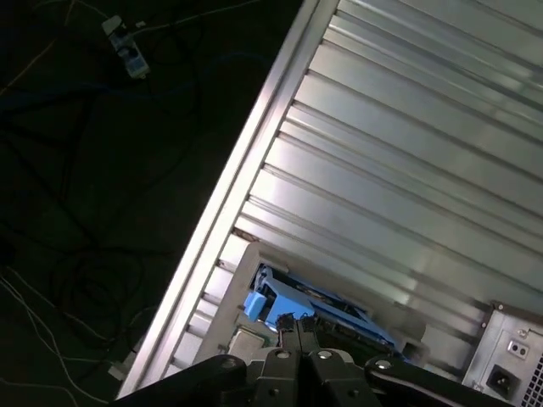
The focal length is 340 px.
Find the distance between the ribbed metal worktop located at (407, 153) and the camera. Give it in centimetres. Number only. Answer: 38.0
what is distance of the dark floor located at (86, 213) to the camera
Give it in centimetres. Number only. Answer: 117.6
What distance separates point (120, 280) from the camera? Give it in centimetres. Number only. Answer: 117.7
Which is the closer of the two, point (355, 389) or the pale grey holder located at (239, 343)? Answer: point (355, 389)
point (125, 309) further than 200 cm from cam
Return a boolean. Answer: false
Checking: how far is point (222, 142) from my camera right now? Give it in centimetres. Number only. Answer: 119.4
